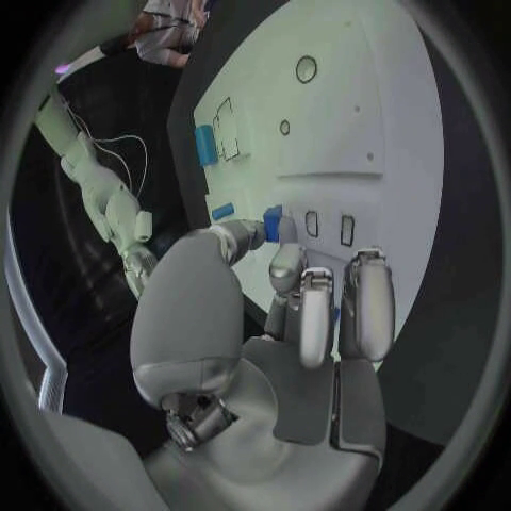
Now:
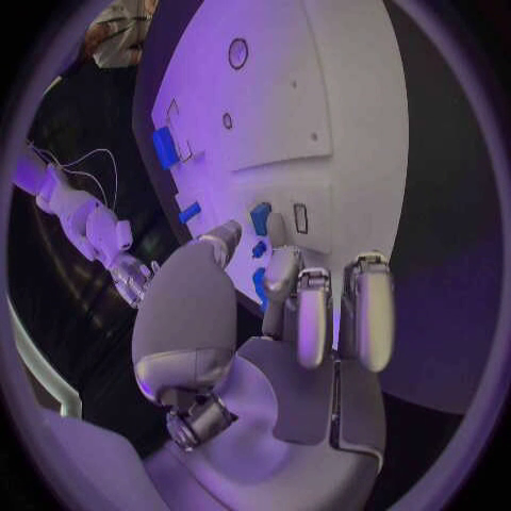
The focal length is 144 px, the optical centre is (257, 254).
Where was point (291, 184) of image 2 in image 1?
[341, 196]
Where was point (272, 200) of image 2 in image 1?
[318, 209]
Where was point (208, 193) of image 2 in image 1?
[245, 196]
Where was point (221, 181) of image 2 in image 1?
[265, 185]
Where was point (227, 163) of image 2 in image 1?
[276, 168]
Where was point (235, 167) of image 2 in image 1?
[285, 173]
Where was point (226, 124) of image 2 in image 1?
[282, 130]
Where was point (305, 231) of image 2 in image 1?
[348, 244]
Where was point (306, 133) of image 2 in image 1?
[362, 152]
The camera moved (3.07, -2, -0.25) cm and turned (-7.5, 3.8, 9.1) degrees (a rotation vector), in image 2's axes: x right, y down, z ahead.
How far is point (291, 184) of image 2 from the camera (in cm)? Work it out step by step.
Match in image 1: (341, 196)
Lens distortion: too large to triangulate
Depth by eye ≈ 11.0 cm
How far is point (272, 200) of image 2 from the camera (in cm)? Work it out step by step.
Match in image 1: (318, 209)
Lens distortion: too large to triangulate
Depth by eye ≈ 13.1 cm
